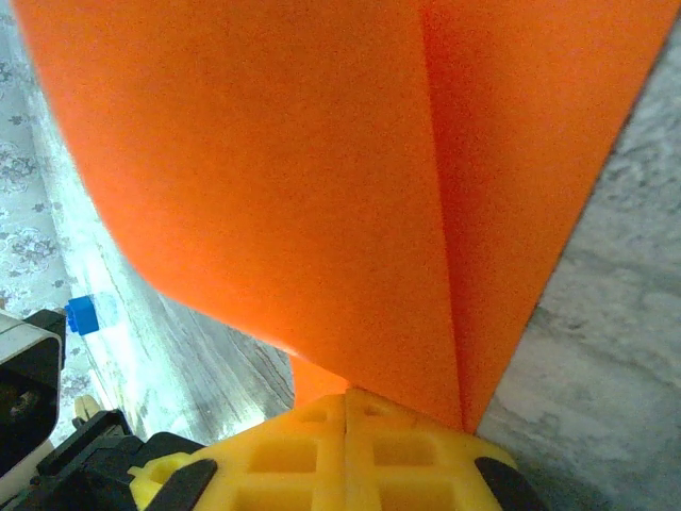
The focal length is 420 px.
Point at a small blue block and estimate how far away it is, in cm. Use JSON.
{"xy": [81, 316], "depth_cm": 43.5}
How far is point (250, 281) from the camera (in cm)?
10.1
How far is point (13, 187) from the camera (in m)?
0.548
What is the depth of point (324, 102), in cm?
7.2
